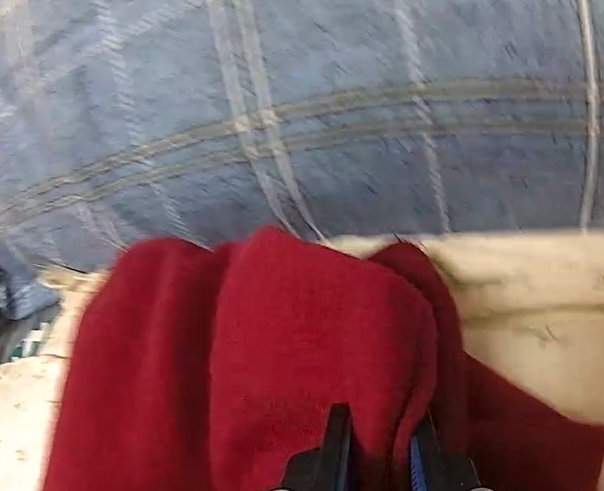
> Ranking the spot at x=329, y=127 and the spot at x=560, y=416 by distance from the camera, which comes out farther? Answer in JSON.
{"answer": "spot at x=329, y=127"}
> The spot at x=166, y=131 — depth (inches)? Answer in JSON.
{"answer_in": 8.7}
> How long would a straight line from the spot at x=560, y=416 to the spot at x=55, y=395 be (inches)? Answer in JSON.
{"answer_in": 12.4}
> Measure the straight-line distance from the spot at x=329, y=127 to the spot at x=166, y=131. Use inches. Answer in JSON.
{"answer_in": 3.6}
